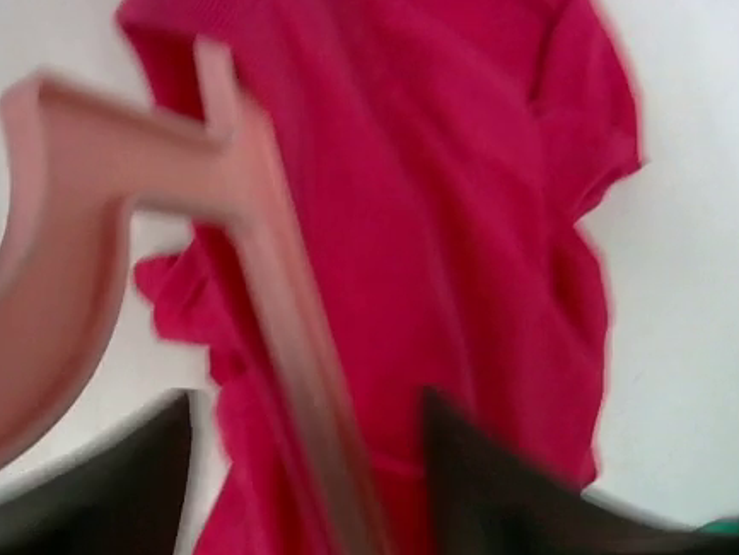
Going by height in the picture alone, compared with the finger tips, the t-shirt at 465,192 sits higher.
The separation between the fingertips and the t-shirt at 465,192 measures 0.160 metres.
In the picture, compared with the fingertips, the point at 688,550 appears lower.
